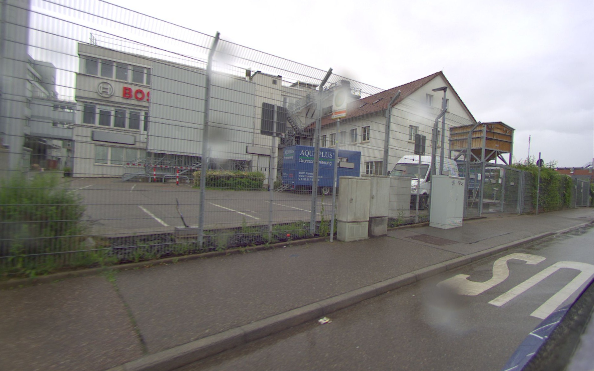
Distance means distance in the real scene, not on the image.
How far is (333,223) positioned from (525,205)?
13.8 m

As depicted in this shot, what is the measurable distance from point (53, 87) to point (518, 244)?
971 cm

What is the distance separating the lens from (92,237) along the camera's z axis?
461cm

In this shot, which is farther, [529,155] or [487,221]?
[529,155]

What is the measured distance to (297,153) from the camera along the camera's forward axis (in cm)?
1817

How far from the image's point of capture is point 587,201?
24.7 meters

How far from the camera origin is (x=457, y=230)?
9170 mm

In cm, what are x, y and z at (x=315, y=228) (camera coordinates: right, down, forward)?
(51, 102, 700)

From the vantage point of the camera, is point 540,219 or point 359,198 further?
point 540,219

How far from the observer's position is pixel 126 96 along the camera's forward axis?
14.3ft

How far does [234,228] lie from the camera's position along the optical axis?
6.09m

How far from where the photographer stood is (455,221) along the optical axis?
9667 mm

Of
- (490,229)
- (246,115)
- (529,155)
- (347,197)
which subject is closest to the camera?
(246,115)

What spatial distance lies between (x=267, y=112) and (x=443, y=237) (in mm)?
6673

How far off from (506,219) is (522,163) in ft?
23.7

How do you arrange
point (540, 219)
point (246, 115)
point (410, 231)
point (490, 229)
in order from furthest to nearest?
point (540, 219) → point (490, 229) → point (410, 231) → point (246, 115)

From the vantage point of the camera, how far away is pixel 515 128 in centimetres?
1981

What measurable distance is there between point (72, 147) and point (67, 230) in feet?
102

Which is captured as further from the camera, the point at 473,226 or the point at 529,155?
the point at 529,155

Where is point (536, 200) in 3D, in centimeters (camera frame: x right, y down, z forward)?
(1284, 92, 1621)

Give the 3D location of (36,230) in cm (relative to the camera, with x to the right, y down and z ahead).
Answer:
(-337, 61, 403)

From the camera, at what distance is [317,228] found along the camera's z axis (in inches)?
274

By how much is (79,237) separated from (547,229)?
1251cm
